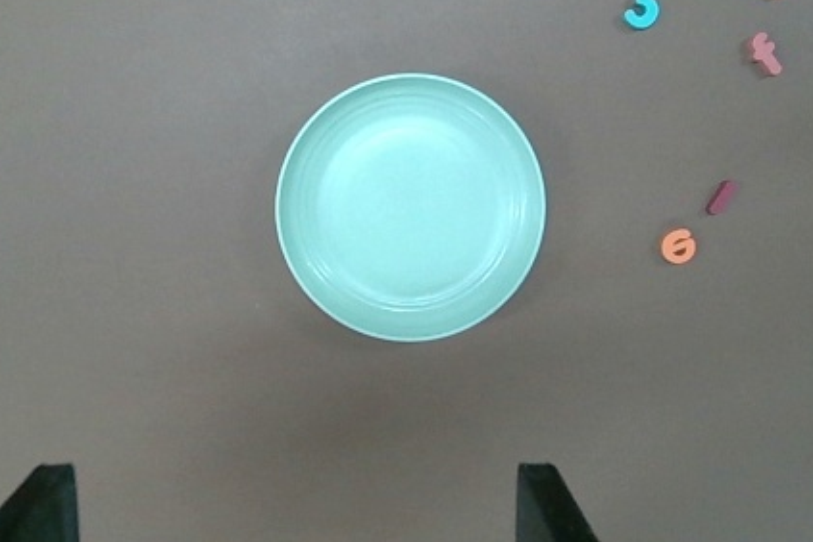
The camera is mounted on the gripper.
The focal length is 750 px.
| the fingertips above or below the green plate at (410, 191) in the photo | Below |
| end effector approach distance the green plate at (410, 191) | 0.402 meters |
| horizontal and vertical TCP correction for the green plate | Right 0.058 meters and up 0.033 meters |
